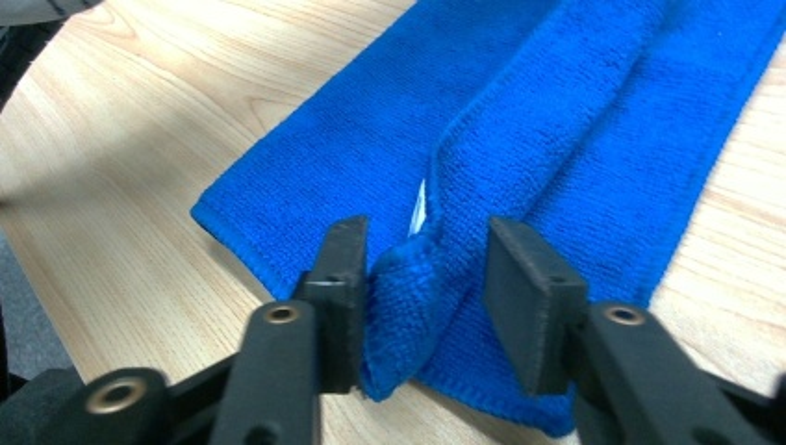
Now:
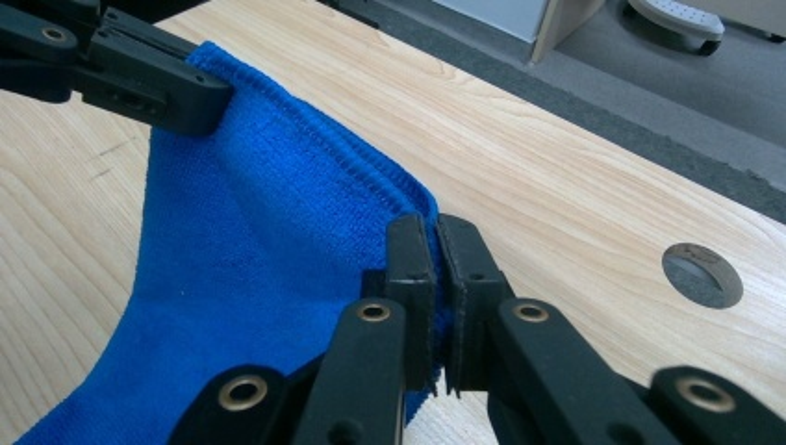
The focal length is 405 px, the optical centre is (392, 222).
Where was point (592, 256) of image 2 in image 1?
out of view
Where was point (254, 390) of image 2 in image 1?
on the gripper
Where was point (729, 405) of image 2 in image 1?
on the gripper
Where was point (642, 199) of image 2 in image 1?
out of view
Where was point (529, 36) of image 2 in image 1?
out of view
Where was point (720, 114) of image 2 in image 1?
out of view
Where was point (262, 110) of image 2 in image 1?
moved
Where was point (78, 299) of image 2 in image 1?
out of view
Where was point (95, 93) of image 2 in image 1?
moved
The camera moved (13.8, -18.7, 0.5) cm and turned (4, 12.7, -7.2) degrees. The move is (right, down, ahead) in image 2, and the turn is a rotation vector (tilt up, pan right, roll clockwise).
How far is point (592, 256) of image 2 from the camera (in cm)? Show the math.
Match in image 1: out of view, so can't triangulate
Depth ≈ 27.5 cm
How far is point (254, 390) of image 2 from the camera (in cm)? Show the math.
Match in image 1: it moves with the camera, so can't triangulate
Depth ≈ 5.6 cm
